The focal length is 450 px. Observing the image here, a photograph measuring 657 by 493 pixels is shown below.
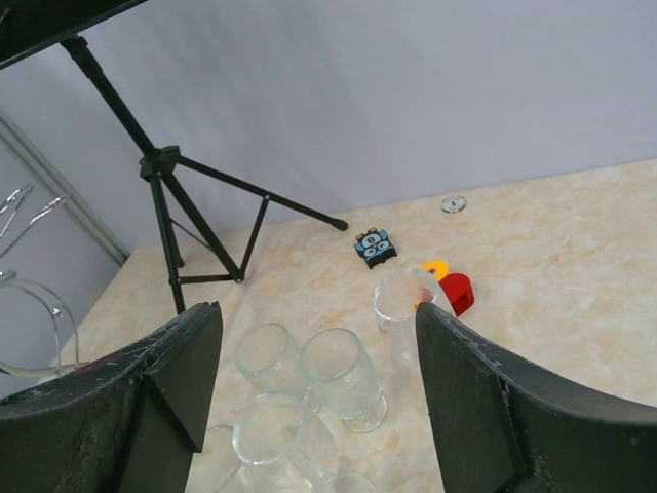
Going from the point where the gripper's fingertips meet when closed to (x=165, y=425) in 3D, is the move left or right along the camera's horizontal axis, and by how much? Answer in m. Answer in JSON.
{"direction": "left", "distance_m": 0.031}

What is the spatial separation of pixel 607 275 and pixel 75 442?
589 mm

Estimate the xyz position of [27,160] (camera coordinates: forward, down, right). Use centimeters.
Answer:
(87.5, -17.1, -60.1)

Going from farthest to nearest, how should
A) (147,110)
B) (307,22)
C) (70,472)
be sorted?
1. (147,110)
2. (307,22)
3. (70,472)

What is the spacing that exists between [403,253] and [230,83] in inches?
15.09

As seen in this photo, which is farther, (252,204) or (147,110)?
(252,204)

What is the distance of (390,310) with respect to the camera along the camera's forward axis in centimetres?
38.6

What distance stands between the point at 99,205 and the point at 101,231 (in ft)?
0.213

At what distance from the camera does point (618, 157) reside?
0.645 metres

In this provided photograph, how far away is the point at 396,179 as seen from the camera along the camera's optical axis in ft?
2.483

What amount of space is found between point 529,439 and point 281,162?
2.455 ft

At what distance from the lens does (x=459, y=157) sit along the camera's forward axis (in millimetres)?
704

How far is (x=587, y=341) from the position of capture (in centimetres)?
47.4

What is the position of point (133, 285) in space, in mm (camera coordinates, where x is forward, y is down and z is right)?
(917, 80, -404)

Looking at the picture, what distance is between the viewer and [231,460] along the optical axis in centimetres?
52.8

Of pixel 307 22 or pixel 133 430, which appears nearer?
pixel 133 430

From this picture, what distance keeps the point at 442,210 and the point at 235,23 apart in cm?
42.4

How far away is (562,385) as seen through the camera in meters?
0.080

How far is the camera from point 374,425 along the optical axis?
1.611ft

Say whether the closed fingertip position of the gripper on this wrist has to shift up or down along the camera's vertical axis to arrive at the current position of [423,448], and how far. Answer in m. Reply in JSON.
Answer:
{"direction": "down", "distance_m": 0.187}

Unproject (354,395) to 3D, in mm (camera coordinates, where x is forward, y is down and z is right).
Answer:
(442, 149, 26)

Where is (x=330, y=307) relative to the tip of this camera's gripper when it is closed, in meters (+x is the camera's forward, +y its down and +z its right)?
(0.507, 0.069, 0.007)

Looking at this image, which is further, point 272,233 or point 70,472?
point 272,233

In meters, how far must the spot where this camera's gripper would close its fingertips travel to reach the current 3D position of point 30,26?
0.506

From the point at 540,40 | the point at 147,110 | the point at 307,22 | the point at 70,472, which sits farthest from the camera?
the point at 147,110

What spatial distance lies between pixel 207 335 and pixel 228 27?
630 millimetres

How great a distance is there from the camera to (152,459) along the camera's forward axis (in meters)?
0.089
